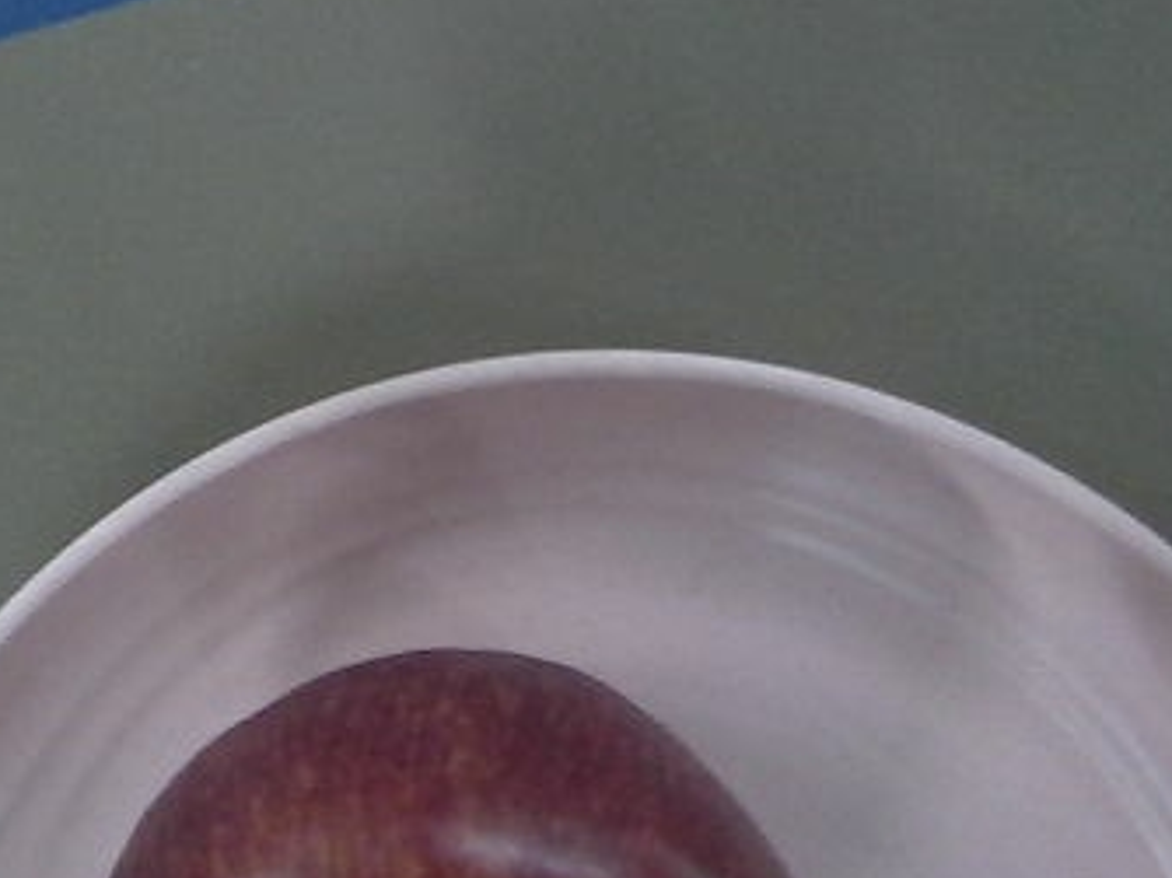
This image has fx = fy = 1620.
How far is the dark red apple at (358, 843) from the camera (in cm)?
15.9
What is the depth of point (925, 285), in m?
0.215
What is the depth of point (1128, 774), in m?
0.198
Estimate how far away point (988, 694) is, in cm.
20.1
